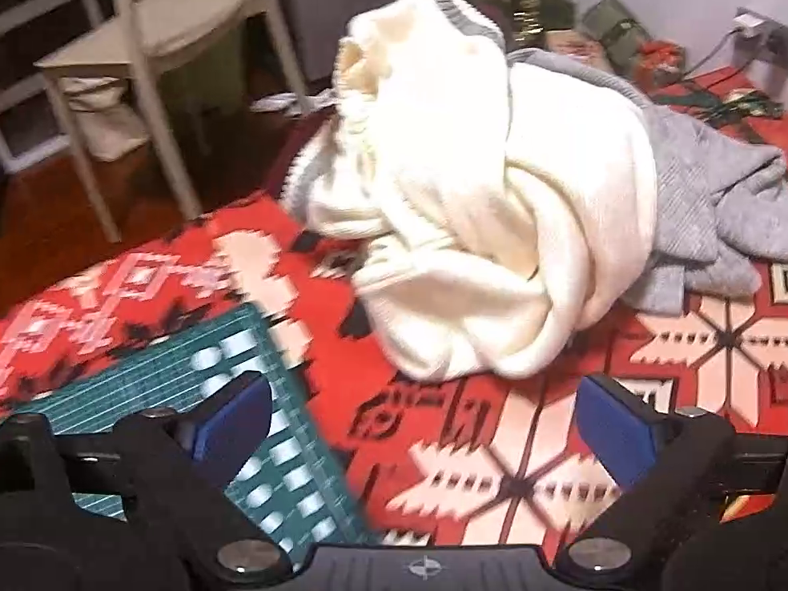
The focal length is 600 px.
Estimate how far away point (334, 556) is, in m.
0.06
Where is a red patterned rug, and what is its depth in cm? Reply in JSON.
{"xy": [733, 349], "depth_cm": 26.3}
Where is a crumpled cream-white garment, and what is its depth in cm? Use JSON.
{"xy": [492, 213], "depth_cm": 23.5}
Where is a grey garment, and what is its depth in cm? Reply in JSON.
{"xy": [717, 197], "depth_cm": 31.3}
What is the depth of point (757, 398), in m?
0.24
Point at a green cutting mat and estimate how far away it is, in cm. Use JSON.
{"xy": [289, 450], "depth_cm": 24.9}
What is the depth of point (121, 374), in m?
0.29
